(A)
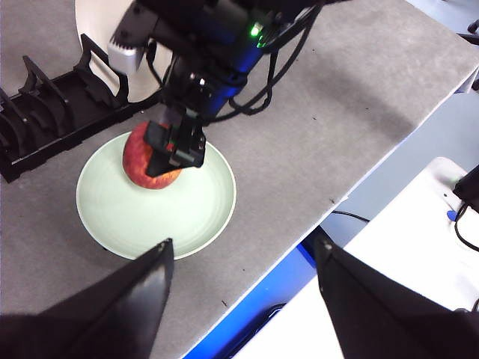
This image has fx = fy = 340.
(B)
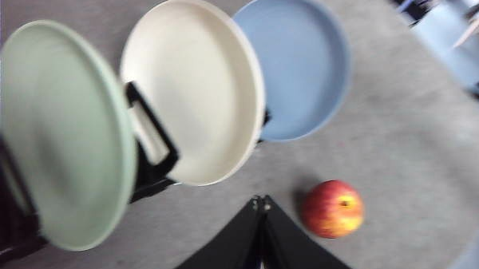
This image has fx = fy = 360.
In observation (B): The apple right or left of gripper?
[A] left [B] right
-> B
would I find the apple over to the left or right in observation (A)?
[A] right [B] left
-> B
